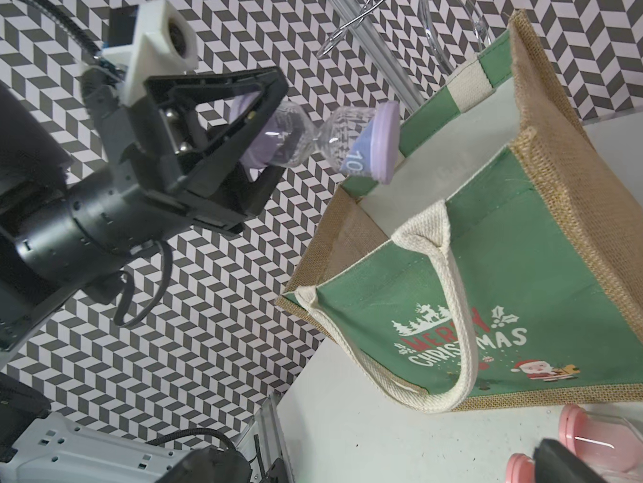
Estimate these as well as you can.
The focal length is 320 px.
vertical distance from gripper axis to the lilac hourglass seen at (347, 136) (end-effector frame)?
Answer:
up 7.3 centimetres
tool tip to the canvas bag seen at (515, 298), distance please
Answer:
16.7 centimetres
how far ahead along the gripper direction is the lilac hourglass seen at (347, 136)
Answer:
17.8 centimetres
